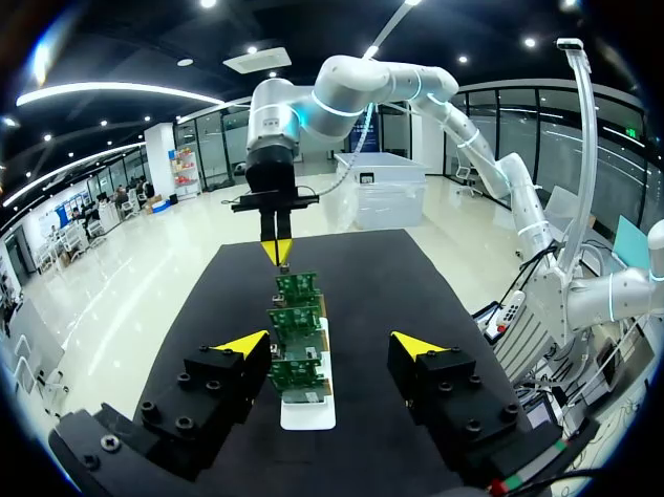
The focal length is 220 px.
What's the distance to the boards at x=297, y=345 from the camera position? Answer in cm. about 29.0 cm
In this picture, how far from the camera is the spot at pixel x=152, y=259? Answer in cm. about 234.4 cm
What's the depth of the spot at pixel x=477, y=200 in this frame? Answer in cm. about 378.4 cm
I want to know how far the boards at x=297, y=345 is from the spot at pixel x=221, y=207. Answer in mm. about 4421 mm
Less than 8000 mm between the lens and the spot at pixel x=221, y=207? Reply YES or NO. YES
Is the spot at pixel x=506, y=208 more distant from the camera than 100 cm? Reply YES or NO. YES
